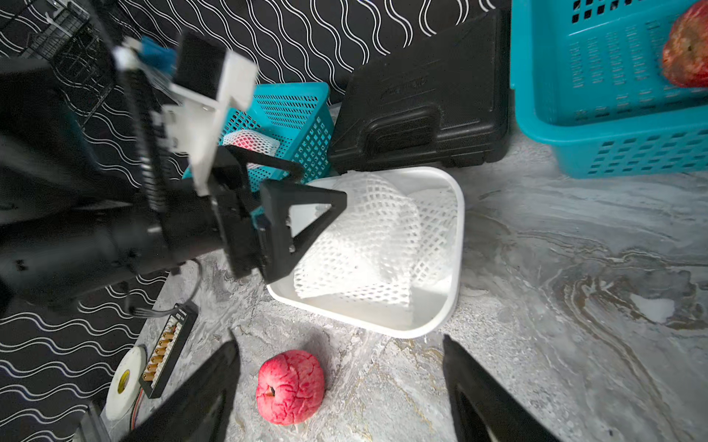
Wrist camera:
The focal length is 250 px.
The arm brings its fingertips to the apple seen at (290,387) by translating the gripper 5.6 cm left, 17.6 cm down and 9.3 cm forward.
